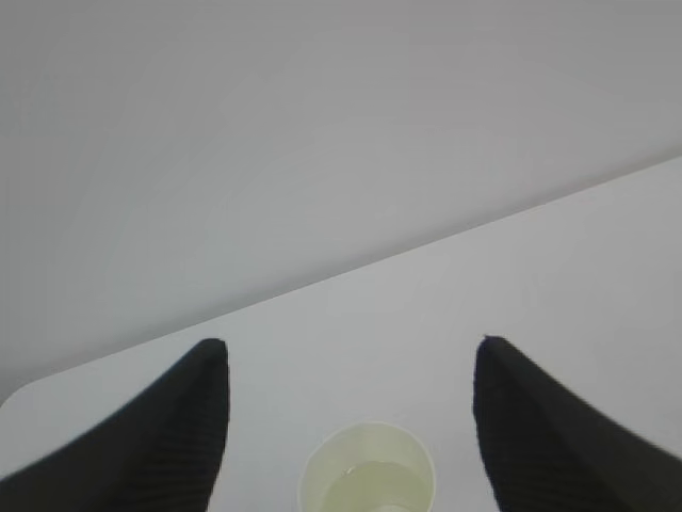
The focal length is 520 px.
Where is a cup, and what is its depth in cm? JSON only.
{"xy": [373, 466], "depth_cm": 31.0}
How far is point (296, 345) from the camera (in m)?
0.505
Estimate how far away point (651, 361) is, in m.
0.398
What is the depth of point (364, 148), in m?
0.526
